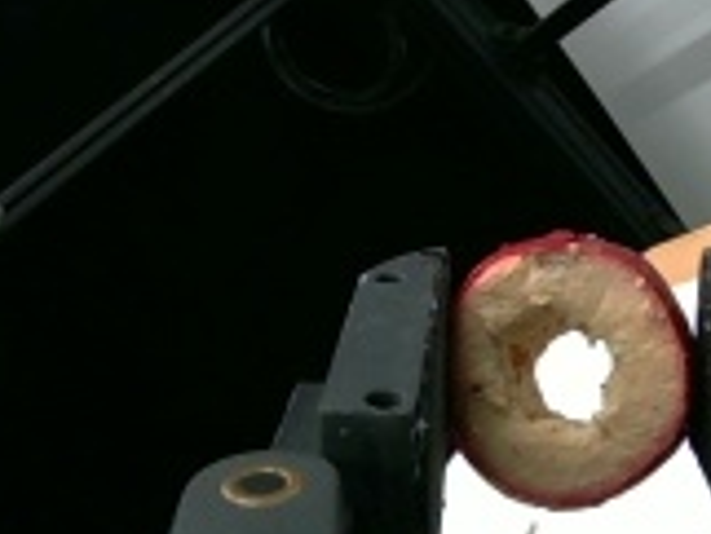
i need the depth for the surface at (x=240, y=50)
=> 1.399 m.
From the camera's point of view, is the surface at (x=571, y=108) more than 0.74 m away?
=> Yep.
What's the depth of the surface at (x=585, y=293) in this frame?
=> 0.105 m.
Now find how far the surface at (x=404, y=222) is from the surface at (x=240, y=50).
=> 0.340 m.
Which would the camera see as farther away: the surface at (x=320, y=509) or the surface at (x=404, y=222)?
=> The surface at (x=404, y=222).
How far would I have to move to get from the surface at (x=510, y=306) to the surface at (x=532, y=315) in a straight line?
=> 0.003 m.
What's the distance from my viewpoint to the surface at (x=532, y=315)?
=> 0.106 m.
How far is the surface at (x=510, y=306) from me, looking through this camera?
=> 0.107 m.
